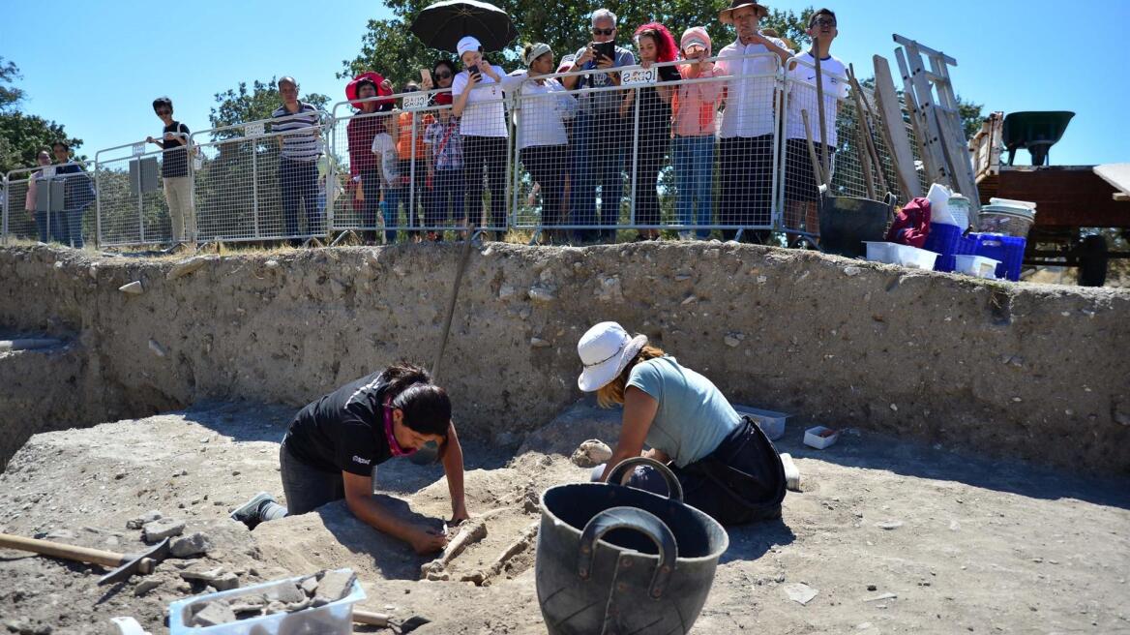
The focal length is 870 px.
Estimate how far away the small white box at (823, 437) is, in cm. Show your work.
Edge pixels: (803, 437), (838, 437)
Real size ~ 24.9 cm
Size in the image = 838 - 803 = 35 px
Distance = focal length * real size / size in the image = 870 * 24.9 / 35 = 618.9 cm
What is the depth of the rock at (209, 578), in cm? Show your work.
Edge pixels: (180, 577), (239, 577)
Real size ~ 24.3 cm
Size in the image = 239 - 180 = 59 px
Distance = focal length * real size / size in the image = 870 * 24.3 / 59 = 358.3 cm
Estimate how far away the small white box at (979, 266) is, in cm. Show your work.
Edge pixels: (955, 262), (996, 270)
Real size ~ 31.7 cm
Size in the image = sqrt((996 - 955)**2 + (270 - 262)**2) = 42 px
Distance = focal length * real size / size in the image = 870 * 31.7 / 42 = 656.6 cm
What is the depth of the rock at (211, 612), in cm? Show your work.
Edge pixels: (192, 620), (233, 611)
Real size ~ 14.4 cm
Size in the image = sqrt((233 - 192)**2 + (620 - 611)**2) = 42 px
Distance = focal length * real size / size in the image = 870 * 14.4 / 42 = 298.3 cm
